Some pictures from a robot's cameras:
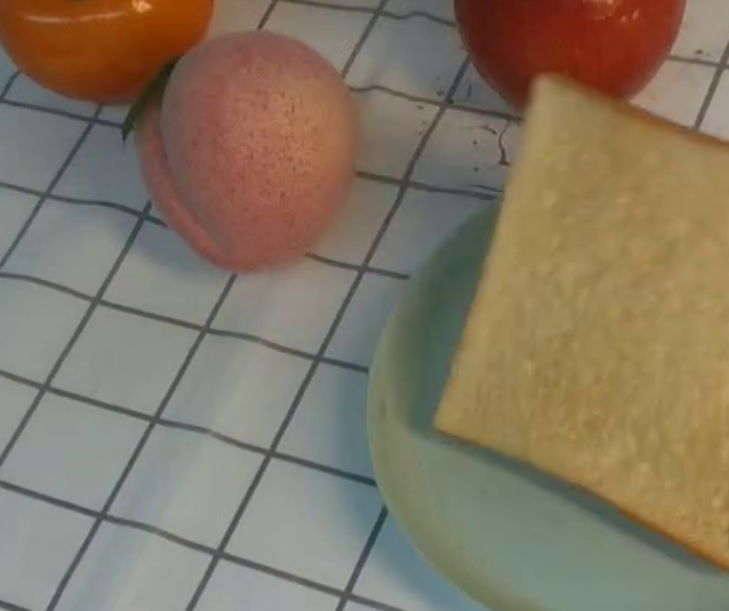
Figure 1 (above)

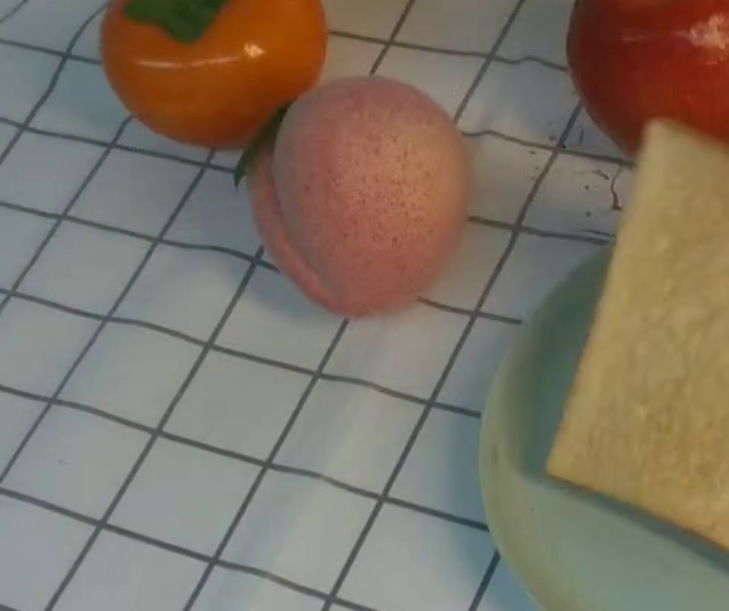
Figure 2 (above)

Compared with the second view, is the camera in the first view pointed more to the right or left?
right
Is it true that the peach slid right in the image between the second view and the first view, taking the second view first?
no
